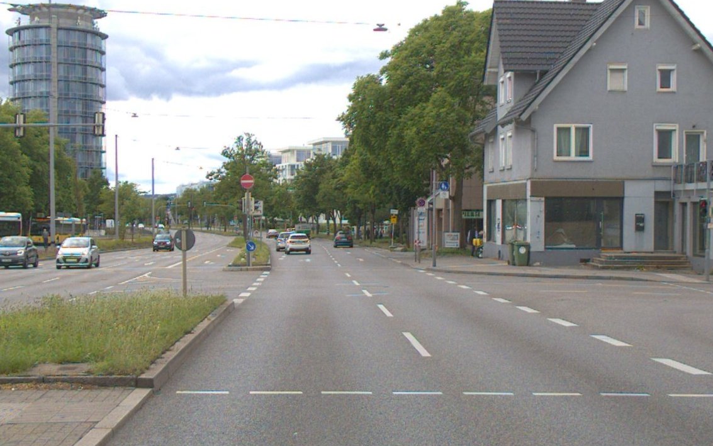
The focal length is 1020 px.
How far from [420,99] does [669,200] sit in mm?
19543

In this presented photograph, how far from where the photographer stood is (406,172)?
61308 mm

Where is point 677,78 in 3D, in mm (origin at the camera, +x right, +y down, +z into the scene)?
(13881, -5948, 44268)

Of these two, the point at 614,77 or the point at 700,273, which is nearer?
the point at 700,273

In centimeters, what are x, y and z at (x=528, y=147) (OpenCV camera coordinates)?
(753, -317, 4479)

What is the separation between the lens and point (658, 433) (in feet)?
26.6

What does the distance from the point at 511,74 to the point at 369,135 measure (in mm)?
16205

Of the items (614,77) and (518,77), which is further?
(518,77)

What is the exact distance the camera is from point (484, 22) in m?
61.6

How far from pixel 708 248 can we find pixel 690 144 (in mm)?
8558

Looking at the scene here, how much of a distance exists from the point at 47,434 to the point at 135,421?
3.09ft

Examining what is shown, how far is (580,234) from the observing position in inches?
1748

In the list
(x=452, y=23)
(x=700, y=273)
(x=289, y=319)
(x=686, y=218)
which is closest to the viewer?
(x=289, y=319)

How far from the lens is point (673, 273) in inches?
1561

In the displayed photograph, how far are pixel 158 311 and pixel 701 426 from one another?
8577mm

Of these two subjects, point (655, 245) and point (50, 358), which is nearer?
point (50, 358)

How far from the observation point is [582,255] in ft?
145

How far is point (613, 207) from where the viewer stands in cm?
4639

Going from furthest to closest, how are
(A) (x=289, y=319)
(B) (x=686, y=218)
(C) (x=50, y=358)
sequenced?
1. (B) (x=686, y=218)
2. (A) (x=289, y=319)
3. (C) (x=50, y=358)

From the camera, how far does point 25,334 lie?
11684 mm

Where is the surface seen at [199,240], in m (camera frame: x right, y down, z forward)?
(-3.06, 0.33, 19.68)

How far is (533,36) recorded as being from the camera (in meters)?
47.9

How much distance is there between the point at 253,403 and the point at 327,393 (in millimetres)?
888
